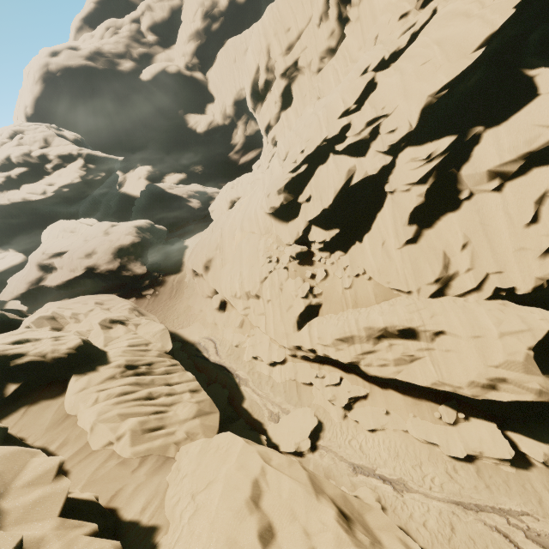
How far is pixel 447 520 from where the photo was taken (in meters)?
9.95

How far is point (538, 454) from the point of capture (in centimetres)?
1129

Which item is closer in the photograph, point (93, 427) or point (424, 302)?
point (93, 427)

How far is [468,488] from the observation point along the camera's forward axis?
35.7 ft

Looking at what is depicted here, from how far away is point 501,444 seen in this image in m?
11.6

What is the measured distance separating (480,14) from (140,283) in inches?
1268

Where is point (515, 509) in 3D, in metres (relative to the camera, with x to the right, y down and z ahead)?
(8.88, 8.69, 10.12)

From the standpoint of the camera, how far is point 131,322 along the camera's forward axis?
17969 mm

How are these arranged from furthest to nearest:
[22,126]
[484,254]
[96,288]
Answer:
[22,126] → [96,288] → [484,254]

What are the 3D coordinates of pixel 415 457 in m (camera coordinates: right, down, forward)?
(6.29, 8.16, 12.23)

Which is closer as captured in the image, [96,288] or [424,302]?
[424,302]

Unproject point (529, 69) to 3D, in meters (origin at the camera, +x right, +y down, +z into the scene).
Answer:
(9.75, -7.82, 10.49)

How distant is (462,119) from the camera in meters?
12.1

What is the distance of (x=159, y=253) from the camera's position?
40.1 metres

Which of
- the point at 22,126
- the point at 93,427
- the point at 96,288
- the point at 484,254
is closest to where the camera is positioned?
the point at 93,427

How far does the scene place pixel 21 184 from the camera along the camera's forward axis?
4612 cm

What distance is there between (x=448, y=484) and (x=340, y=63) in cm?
2944

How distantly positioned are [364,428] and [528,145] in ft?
46.6

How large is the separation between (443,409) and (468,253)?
7.47m

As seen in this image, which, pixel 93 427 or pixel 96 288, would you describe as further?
pixel 96 288

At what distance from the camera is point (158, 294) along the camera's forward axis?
2955 centimetres

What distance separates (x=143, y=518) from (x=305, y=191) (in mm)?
17892

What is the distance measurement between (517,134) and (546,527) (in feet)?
47.7
